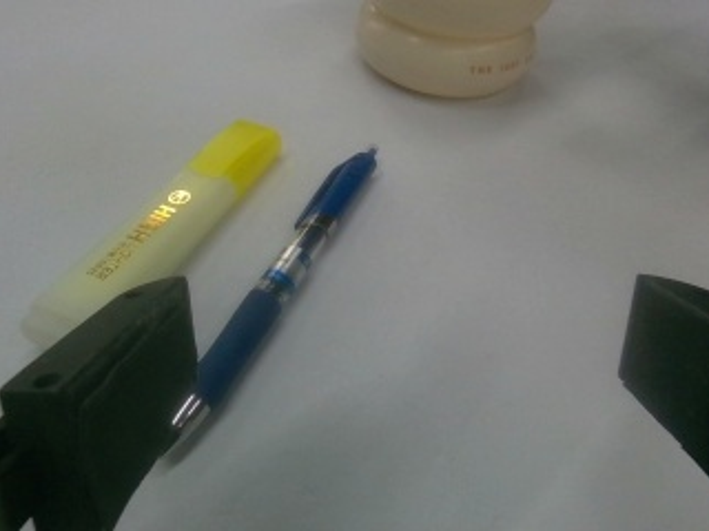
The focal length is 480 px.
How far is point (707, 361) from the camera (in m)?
0.072
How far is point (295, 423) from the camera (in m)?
0.136
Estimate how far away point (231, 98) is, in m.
0.244
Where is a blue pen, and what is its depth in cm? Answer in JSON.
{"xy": [229, 355], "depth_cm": 14.0}
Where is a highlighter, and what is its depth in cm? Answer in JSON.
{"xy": [140, 255], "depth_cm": 15.4}
